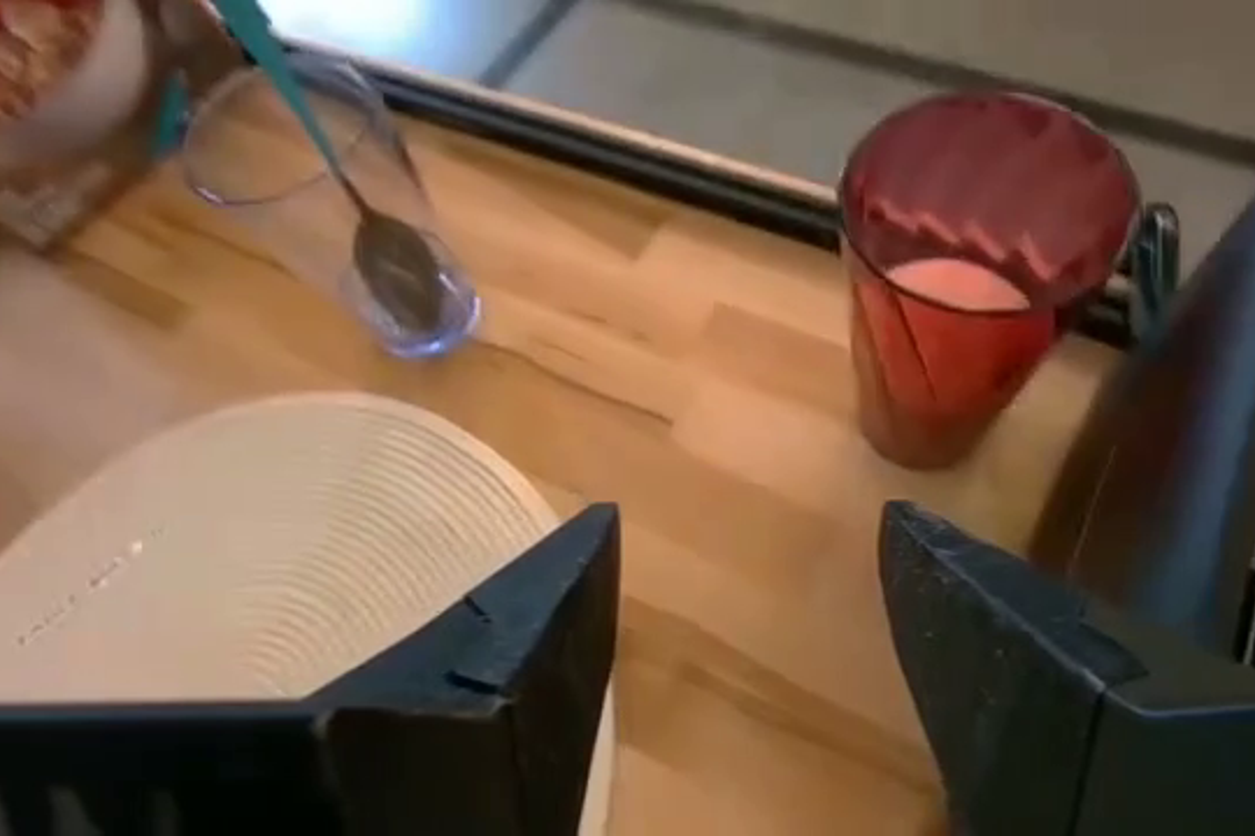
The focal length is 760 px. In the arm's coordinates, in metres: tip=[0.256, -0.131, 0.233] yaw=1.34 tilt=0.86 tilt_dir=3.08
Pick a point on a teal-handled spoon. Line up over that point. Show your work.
Teal-handled spoon: at (305, 128)
Going straight down, the gripper lands at: (838, 722)
Gap right in the image ~ -0.208 m
Gap up in the image ~ 0.235 m
Image right, in the arm's axes = (cos(yaw), sin(yaw)) = (cos(1.34), sin(1.34)) = (0.229, 0.973)
Image up, in the arm's axes = (-sin(yaw), cos(yaw)) = (-0.973, 0.229)
Move = gap right * image right + gap up * image up = -0.208 * (0.229, 0.973) + 0.235 * (-0.973, 0.229) = (-0.276, -0.149) m
New position = tip + move = (0.256, -0.131) + (-0.276, -0.149) = (-0.020, -0.280) m
Distance to move = sqrt((-0.276)**2 + (-0.149)**2) = 0.314 m
Already lined up (within 0.02 m)? 0.314 >= 0.02, so no
